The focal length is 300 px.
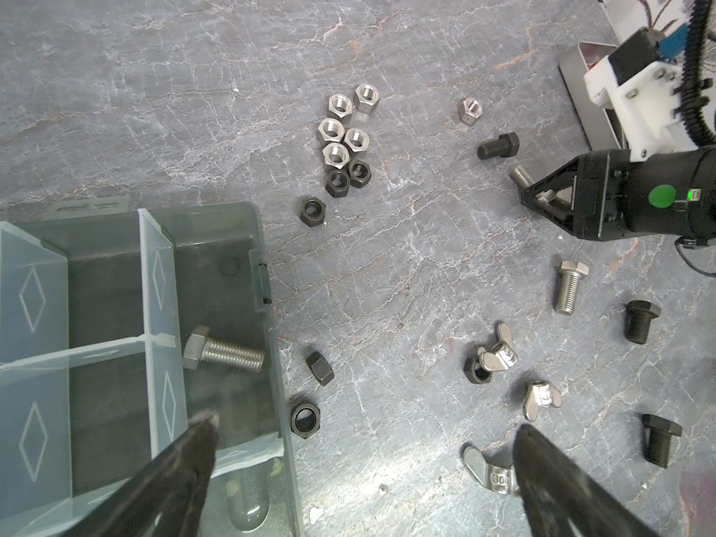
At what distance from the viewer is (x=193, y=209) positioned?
0.654ft

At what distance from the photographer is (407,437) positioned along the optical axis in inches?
9.43

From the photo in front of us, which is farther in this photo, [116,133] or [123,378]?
[116,133]

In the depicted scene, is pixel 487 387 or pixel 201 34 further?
pixel 201 34

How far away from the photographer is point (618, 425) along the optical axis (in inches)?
11.35

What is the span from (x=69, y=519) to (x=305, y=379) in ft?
0.44

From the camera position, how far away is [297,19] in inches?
12.63

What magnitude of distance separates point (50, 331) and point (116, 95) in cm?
18.5

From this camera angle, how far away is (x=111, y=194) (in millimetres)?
233

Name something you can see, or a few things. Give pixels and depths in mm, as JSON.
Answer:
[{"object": "organiser tray", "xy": [269, 287], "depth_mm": 205}]

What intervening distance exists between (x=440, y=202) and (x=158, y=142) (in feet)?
0.85

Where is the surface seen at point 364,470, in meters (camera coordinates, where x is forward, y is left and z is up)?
(0.227, -0.006, -0.142)

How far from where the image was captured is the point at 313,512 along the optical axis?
0.696ft

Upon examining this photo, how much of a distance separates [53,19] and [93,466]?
334 mm

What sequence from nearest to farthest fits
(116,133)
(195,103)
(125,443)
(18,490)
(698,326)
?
(18,490), (125,443), (116,133), (195,103), (698,326)

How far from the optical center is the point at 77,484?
0.610 ft

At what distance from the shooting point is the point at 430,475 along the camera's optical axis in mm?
237

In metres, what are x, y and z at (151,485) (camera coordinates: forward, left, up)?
(0.070, 0.047, -0.046)
